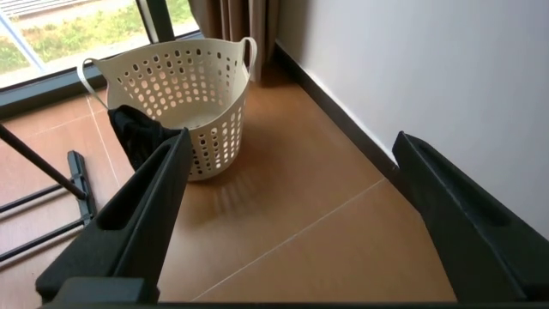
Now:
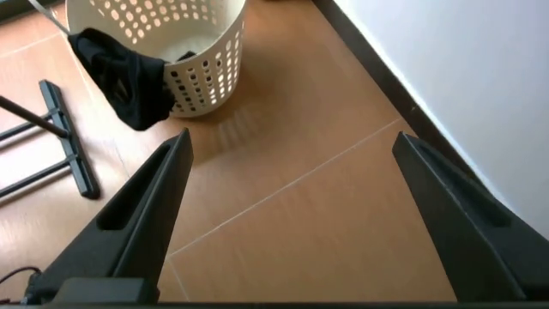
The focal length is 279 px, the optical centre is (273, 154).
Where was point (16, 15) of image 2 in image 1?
[56, 102]
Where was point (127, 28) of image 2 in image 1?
[148, 108]
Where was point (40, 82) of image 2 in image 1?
[69, 152]
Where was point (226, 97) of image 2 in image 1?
[229, 162]
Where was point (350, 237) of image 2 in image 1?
[348, 293]
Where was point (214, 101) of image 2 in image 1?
[218, 165]
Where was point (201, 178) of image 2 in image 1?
[204, 236]
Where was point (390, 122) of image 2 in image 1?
[376, 182]
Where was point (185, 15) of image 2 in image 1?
[196, 98]
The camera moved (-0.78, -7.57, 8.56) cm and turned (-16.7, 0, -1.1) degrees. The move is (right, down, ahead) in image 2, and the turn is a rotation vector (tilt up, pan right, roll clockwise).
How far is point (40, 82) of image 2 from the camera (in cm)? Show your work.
Same point in image 1: (69, 152)
Lens distortion: small
Without the rotation = (69, 152) rotated by (16.7, 0, 1.1) degrees = (60, 64)
Disparity in x = 60 - 40 = 20 px
Pixels from centre = 60 - 273 = -213 px
Depth = (focal length * move right - pixels from centre * move ahead) / disparity = (279 * (-0.78) - (-213) * 8.56) / 20 = (-217.62 - (-1823.28)) / 20 = 1605.66 / 20 = 80.3 cm
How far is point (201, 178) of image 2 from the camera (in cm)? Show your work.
Same point in image 1: (204, 236)
Lens distortion: small
Without the rotation = (204, 236) rotated by (16.7, 0, 1.1) degrees = (206, 151)
Disparity in y = 151 - 178 = -27 px
Pixels from centre = 151 - 154 = -3 px
Depth = (focal length * move down - pixels from centre * move ahead) / disparity = (279 * (-7.57) - (-3) * 8.56) / (-27) = (-2112.03 - (-25.68)) / (-27) = -2086.35 / (-27) = 77.3 cm
